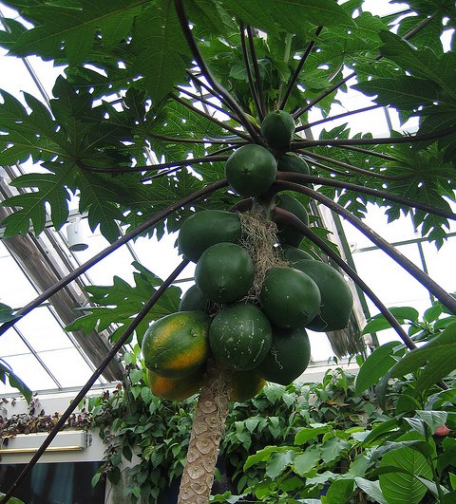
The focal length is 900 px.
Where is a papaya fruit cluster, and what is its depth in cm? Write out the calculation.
Location: (242, 290)
Edges: (194, 393), (291, 117)
Span in pixels = √((291 − 194)² + (393 − 117)²) = 293 px
Real span ≈ 67.6 cm
Distance from the camera = focal length × real span / span in pixels = 900 × 67.6 / 293 = 207.6 cm
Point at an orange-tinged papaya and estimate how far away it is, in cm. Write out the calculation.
Location: (177, 344)
Edges: (148, 368), (208, 315)
Span in pixels = √((208 − 148)² + (368 − 315)²) = 80 px
Real span ≈ 18.2 cm
Distance from the camera = focal length × real span / span in pixels = 900 × 18.2 / 80 = 204.8 cm
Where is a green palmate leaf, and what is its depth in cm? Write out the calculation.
Location: (126, 303)
Edges: (66, 327), (178, 288)
Span in pixels = √((178 − 66)² + (327 − 288)²) = 119 px
Real span ≈ 32.6 cm
Distance from the camera = focal length × real span / span in pixels = 900 × 32.6 / 119 = 246.6 cm
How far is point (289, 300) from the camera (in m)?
2.005
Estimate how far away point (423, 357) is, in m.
1.633
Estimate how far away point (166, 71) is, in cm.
211.7
